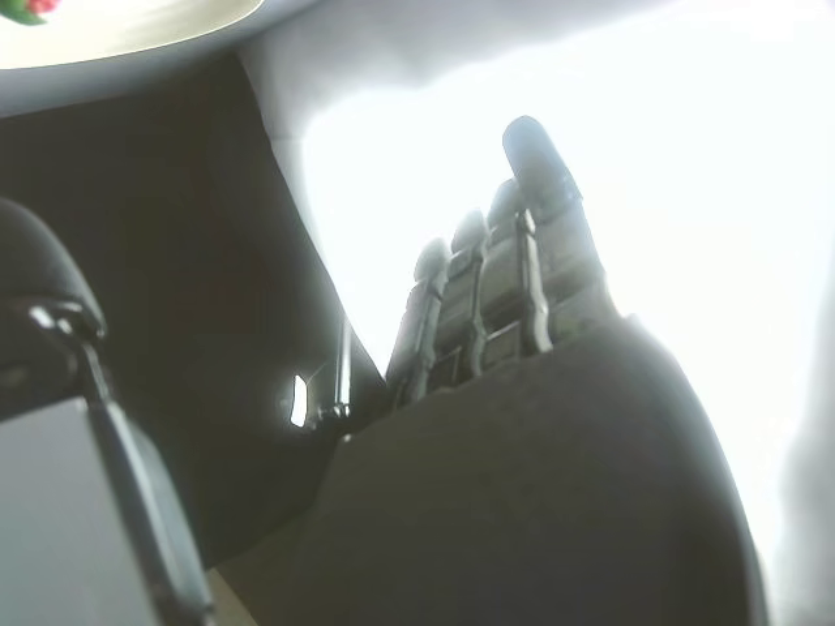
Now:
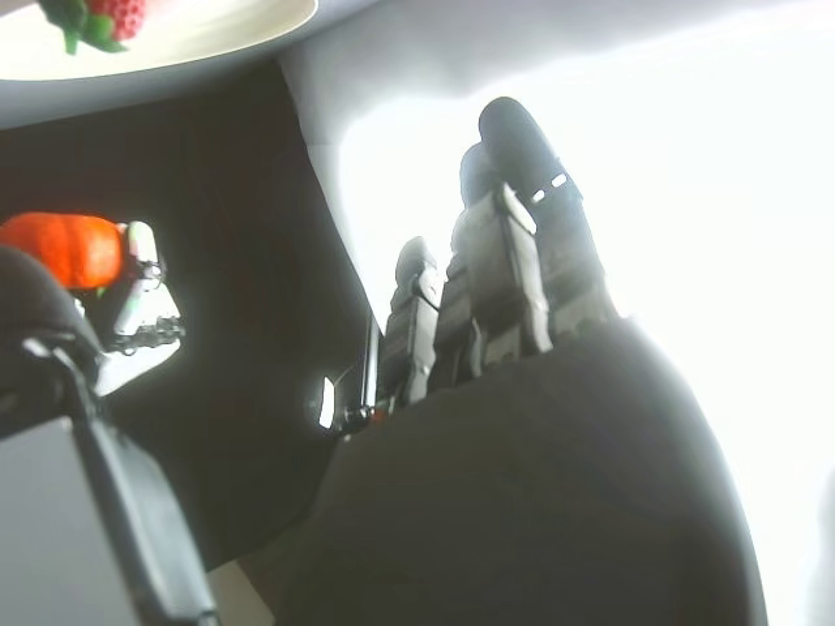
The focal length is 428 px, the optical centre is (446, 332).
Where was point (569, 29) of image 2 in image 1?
[524, 18]
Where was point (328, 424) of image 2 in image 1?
[301, 423]
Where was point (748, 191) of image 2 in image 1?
[700, 176]
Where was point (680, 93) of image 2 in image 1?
[633, 80]
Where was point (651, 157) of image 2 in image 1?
[608, 145]
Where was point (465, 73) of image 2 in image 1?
[423, 64]
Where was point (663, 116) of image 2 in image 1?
[617, 104]
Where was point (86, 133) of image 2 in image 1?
[39, 132]
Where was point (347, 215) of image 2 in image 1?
[313, 211]
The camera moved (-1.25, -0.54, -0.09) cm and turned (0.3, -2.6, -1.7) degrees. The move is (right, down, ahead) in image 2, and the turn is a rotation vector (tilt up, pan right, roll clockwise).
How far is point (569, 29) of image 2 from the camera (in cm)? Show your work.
Match in image 1: (524, 18)
Lens distortion: small
Corrected for the turn = (524, 18) rotated by (-0.3, 2.6, 1.7) degrees = (553, 21)
Disparity in x = 553 - 569 = -16 px
Pixels from centre = 553 - 446 = 107 px
Depth = (focal length * move right - pixels from centre * move ahead) / disparity = (428 * (-1.25) - 107 * (-0.09)) / (-16) = (-535 - (-9.63)) / (-16) = -525.37 / (-16) = 32.8 cm
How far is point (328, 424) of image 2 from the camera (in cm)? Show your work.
Match in image 1: (301, 423)
Lens distortion: small
Corrected for the turn = (301, 423) rotated by (-0.3, 2.6, 1.7) degrees = (320, 420)
Disparity in x = 320 - 328 = -8 px, too small to triangulate
Depth by eye ~ 59.6 cm
